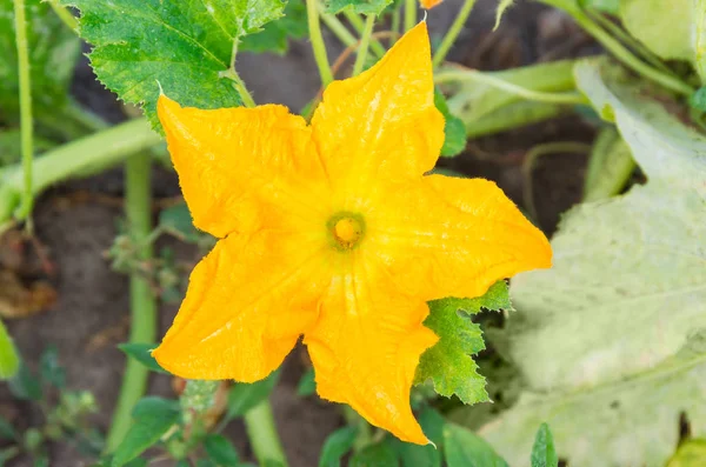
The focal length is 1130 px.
width of the fuzzy green stem near column 137, row 294 (inches) = 0.5
the bright yellow petal near column 370, row 346 width (real) (inches) = 1.7
viewer distance to the fuzzy green stem near column 137, row 294 (inches) = 24.2
